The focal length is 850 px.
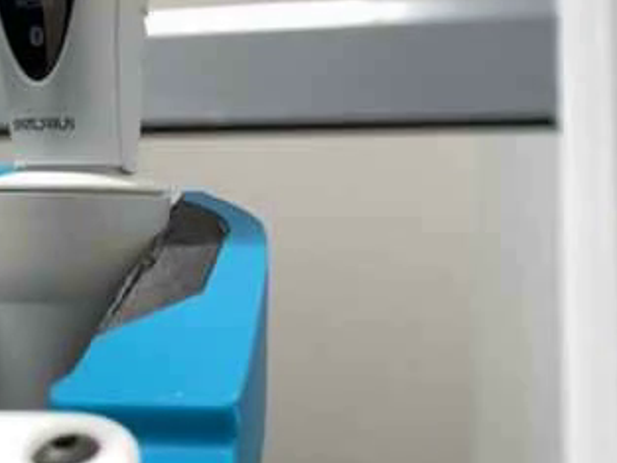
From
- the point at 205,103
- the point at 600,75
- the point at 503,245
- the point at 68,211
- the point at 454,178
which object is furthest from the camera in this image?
the point at 454,178

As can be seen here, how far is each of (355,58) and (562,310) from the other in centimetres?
11.4

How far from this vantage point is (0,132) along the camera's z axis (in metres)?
0.355

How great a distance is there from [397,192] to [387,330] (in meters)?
0.141

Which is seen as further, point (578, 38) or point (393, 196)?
point (393, 196)

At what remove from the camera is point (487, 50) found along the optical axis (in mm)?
296

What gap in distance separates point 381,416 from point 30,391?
2.601 ft

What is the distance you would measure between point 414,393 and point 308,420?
0.379 feet

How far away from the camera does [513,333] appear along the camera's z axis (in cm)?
49.8

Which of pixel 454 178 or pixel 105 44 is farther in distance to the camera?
pixel 454 178

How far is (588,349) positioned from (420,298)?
0.618 m

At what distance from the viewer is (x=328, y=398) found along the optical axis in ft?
2.972

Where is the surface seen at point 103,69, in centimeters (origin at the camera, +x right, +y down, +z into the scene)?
(-3.0, -2.4, 12.5)

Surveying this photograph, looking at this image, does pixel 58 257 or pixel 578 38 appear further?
pixel 578 38

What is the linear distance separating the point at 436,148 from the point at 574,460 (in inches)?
24.88

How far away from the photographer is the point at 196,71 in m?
0.323

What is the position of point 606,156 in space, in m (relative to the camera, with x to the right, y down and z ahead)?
(0.096, -0.024, 0.273)

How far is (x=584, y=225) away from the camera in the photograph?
270 millimetres

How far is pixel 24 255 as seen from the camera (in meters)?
0.119

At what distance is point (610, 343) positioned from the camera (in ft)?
0.859

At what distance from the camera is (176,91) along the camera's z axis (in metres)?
0.325

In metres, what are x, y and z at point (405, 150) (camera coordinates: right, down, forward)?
(0.100, -0.083, 0.879)

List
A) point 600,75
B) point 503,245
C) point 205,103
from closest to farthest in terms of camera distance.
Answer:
1. point 600,75
2. point 205,103
3. point 503,245
